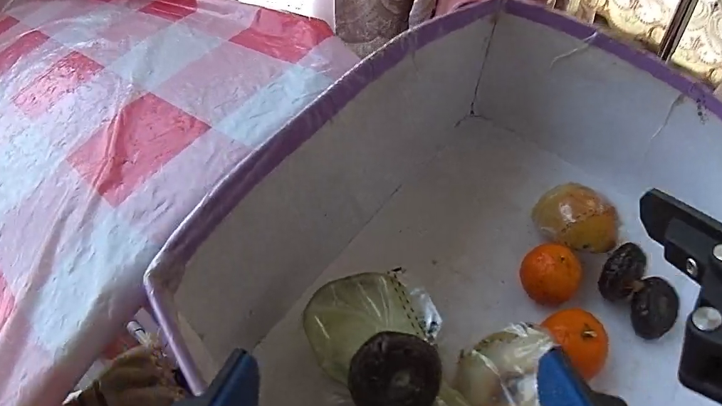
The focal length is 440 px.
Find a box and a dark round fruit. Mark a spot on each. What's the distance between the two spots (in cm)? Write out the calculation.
Box: at (331, 110), depth ≈ 19.3 cm
Dark round fruit: at (395, 378), depth ≈ 17.6 cm
Difference in the image plane ≈ 12.1 cm
Depth difference = 19.3 − 17.6 = 1.7 cm
Distance = √(difference in the image plane² + depth difference²) = √(12.1² + 1.7²) = 12.2 cm
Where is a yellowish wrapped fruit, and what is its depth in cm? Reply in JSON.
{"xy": [509, 387], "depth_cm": 20.0}
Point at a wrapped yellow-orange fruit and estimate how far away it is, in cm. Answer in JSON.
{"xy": [577, 216], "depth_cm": 25.9}
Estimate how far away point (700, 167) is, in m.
0.278
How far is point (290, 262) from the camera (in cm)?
22.4
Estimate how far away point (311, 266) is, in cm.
24.8
